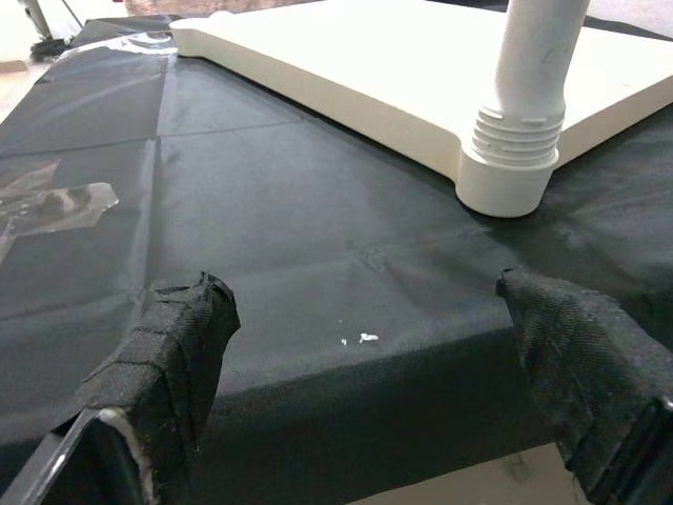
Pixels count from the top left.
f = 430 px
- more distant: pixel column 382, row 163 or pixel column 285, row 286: pixel column 382, row 163
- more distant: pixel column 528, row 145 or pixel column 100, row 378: pixel column 528, row 145
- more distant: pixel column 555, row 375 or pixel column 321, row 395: pixel column 321, row 395
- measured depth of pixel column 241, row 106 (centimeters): 41.1
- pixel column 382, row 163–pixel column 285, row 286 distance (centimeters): 13.9
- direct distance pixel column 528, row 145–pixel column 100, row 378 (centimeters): 21.9
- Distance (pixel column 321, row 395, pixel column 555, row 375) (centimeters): 10.6
